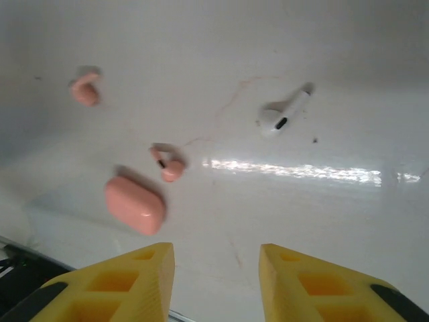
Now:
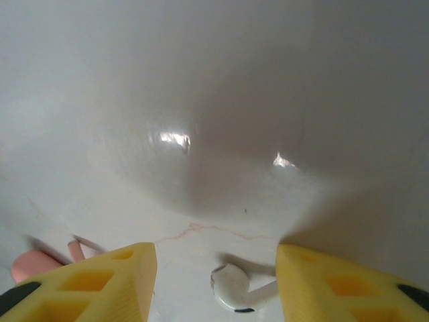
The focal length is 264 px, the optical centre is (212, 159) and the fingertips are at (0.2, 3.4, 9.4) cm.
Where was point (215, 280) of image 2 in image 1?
[260, 120]
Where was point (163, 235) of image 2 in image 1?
[221, 105]
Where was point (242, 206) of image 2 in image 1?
[273, 48]
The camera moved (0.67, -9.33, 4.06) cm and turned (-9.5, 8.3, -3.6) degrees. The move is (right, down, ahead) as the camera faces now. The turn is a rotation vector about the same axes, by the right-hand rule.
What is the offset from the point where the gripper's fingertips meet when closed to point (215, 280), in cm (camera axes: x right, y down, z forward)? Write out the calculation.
Same point in image 1: (260, 120)
Lens distortion: small
With the camera's turn undone = (260, 120) rotated by (9.5, -8.3, 3.6) degrees = (226, 77)
Parallax in y = 77 - 280 = -203 px
Pixels from centre = 77 - 159 = -82 px
Depth = (focal length * move down - pixels from centre * move ahead) / parallax = (264 * (-9.33) - (-82) * 4.06) / (-203) = (-2463.12 - (-332.92)) / (-203) = -2130.2 / (-203) = 10.5 cm
Right of the camera = (x - centre x) * depth / focal length = (215 - 212) * 10.5 / 264 = 0.1 cm
Down from the camera = (y - centre y) * depth / focal length = (280 - 159) * 10.5 / 264 = 4.8 cm
Offset = (right, down, depth) - fingertips = (0.1, 4.8, 10.5) - (0.2, 3.4, 9.4) = (-0.1, 1.4, 1.1) cm
Between the fingers? maybe
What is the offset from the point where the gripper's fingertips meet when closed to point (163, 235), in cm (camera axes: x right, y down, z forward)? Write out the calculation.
Same point in image 1: (221, 105)
Lens distortion: small
With the camera's turn undone = (221, 105) rotated by (9.5, -8.3, 3.6) degrees = (187, 56)
Parallax in y = 56 - 235 = -179 px
Pixels from centre = 56 - 159 = -103 px
Depth = (focal length * move down - pixels from centre * move ahead) / parallax = (264 * (-9.33) - (-103) * 4.06) / (-179) = (-2463.12 - (-418.18)) / (-179) = -2044.94 / (-179) = 11.4 cm
Right of the camera = (x - centre x) * depth / focal length = (163 - 212) * 11.4 / 264 = -2.1 cm
Down from the camera = (y - centre y) * depth / focal length = (235 - 159) * 11.4 / 264 = 3.3 cm
Offset = (right, down, depth) - fingertips = (-2.1, 3.3, 11.4) - (0.2, 3.4, 9.4) = (-2.3, -0.1, 2.0) cm
Between the fingers? no
